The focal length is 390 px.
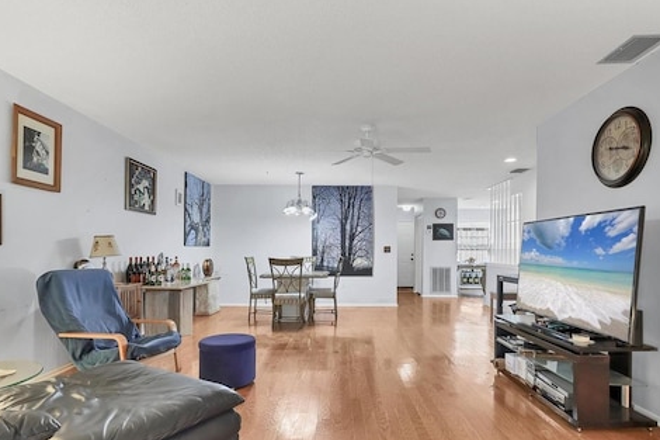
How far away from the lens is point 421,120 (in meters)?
4.02

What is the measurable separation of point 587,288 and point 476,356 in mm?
1949

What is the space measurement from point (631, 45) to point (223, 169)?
5.62m

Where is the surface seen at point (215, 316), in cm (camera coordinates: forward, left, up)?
(696, 201, -172)

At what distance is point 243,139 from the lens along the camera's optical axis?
4880mm

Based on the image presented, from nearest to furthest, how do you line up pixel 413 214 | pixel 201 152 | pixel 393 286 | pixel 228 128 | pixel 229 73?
1. pixel 229 73
2. pixel 228 128
3. pixel 201 152
4. pixel 393 286
5. pixel 413 214

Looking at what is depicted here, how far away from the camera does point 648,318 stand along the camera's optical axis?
2.67m

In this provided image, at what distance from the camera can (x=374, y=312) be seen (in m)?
7.37

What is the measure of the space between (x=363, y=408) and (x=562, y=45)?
2.88m

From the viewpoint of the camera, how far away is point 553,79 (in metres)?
3.05

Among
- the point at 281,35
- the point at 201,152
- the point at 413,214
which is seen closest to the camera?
the point at 281,35

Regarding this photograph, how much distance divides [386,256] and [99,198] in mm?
5437

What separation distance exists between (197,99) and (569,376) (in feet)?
12.6

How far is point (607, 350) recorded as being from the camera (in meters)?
2.60

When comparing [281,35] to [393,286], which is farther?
[393,286]

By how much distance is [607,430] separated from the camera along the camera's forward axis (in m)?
2.54

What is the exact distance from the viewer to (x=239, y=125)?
4.34m

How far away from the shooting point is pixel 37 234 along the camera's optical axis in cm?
349

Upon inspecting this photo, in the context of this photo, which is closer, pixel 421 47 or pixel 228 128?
pixel 421 47

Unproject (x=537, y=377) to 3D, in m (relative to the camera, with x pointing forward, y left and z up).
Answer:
(3.06, -1.67, -1.27)

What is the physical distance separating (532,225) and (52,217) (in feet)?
14.6

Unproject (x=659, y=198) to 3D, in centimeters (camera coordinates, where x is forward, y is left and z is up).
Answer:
(262, -226, 14)

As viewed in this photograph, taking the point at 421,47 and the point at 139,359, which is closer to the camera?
the point at 421,47
